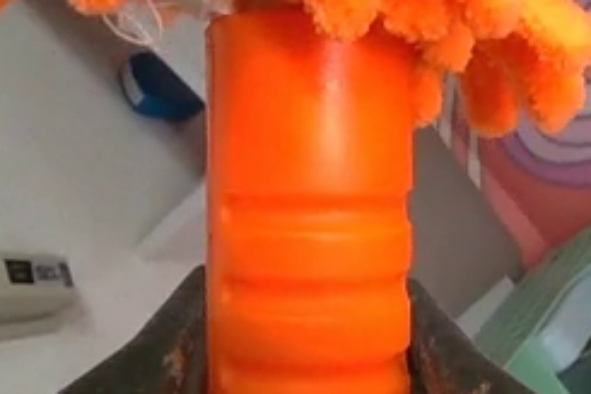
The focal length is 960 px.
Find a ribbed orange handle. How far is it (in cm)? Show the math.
Pixel: (307, 107)
Endpoints: (210, 376), (405, 377)
Apparent size = √((405 - 210)² + (377 - 376)²) = 195 px
Actual size ≈ 2.2 cm
Depth = focal length · actual size / apparent size = 960 · 2.2 / 195 = 10.8 cm
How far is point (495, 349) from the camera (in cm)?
63.4
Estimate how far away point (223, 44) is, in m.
0.11
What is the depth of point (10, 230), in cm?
50.0
